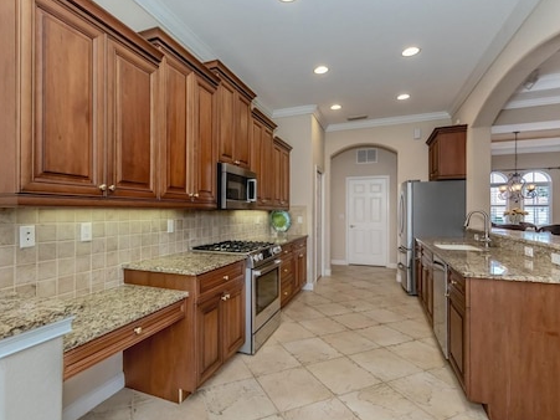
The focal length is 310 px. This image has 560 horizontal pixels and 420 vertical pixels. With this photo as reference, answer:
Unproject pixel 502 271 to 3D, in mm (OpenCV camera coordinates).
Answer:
(1464, 409, 2115)

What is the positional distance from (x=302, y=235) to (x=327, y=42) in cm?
278

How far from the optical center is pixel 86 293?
1.84m

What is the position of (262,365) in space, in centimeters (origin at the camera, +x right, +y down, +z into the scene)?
(-16, 132, 257)

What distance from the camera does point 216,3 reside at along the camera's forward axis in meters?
2.47

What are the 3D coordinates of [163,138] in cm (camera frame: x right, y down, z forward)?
(-80, -48, 202)

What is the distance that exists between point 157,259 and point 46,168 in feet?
4.16

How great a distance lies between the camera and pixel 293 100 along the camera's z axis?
4768mm

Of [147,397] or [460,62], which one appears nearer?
[147,397]

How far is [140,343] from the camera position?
6.99 feet

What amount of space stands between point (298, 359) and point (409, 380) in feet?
2.89

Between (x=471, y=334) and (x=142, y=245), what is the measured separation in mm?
2374

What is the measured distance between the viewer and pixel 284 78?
3.97 meters

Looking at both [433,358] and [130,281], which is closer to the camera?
[130,281]

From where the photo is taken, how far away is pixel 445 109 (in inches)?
211

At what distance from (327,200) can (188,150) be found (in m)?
4.22

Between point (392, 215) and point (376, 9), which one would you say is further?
point (392, 215)

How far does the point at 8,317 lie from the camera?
899mm

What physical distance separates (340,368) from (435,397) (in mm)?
688

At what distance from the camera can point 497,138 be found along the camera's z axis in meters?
7.39

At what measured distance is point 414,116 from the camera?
562 centimetres

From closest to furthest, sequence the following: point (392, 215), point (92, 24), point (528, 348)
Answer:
point (92, 24) → point (528, 348) → point (392, 215)

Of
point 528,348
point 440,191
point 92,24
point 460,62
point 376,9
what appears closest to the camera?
point 92,24
